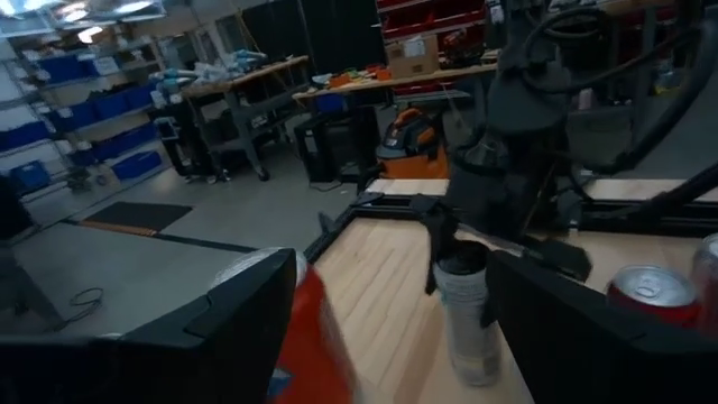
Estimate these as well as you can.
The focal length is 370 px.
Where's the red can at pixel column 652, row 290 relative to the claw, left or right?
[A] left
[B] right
B
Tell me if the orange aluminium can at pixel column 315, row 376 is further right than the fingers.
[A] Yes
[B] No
B
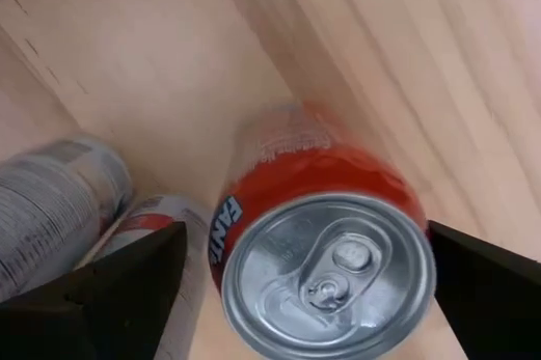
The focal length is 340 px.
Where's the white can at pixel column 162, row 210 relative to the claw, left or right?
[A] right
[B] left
B
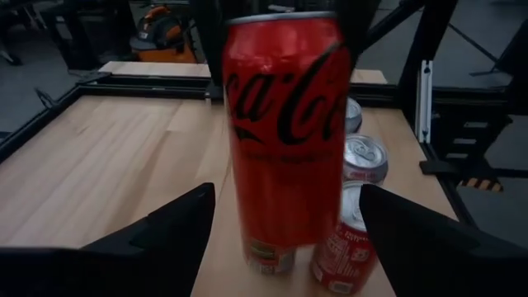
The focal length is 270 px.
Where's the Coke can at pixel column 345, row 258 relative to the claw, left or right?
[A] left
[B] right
B
